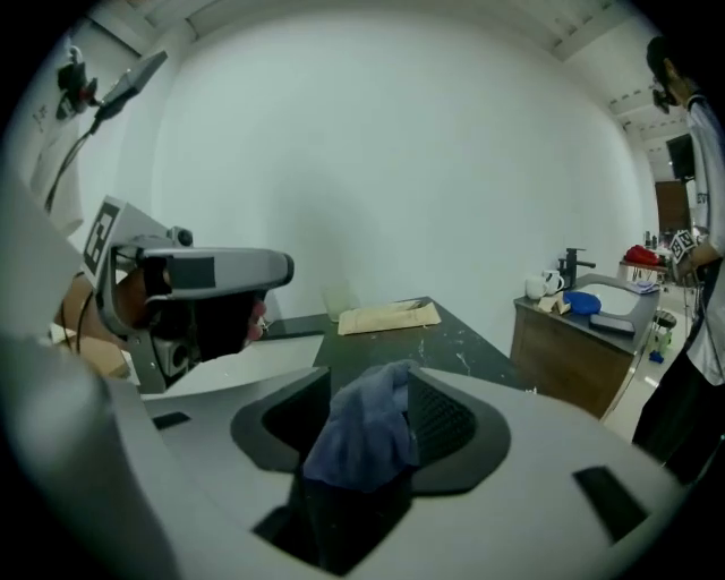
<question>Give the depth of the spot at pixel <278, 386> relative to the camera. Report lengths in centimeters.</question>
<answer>7.0 centimeters.</answer>
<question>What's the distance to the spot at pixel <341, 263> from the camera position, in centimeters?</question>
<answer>51.7 centimeters.</answer>
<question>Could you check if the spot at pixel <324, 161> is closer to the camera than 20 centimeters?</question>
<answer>No.</answer>
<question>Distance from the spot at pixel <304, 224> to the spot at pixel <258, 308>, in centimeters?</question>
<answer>41.2 centimeters.</answer>
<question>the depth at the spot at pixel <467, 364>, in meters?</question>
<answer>0.204 meters.</answer>
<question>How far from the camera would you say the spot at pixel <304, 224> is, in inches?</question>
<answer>19.0 inches.</answer>
